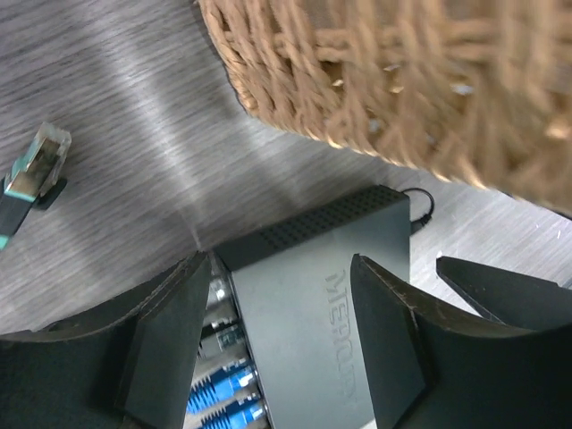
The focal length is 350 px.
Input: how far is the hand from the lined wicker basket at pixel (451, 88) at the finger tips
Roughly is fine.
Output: Estimated at 103 mm.
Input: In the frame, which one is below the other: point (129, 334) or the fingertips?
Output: In the frame, point (129, 334) is below the fingertips.
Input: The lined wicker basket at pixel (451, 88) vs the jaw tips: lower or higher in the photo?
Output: In the photo, the lined wicker basket at pixel (451, 88) appears higher than the jaw tips.
